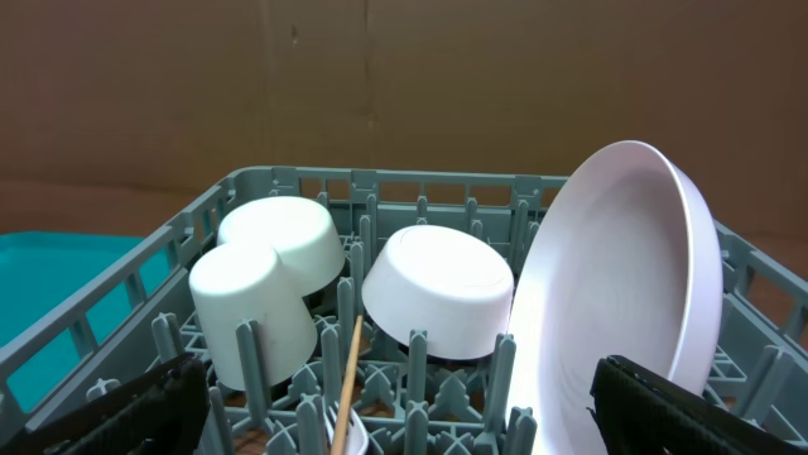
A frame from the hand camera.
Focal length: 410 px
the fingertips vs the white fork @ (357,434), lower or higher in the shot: Higher.
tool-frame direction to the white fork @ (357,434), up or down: Down.
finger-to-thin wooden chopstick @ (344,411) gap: 17 cm.
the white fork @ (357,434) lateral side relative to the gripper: Left.
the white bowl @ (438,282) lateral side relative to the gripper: Right.
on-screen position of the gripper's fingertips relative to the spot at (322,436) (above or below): Above.
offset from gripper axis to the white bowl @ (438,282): Right 2 cm, then down 8 cm.
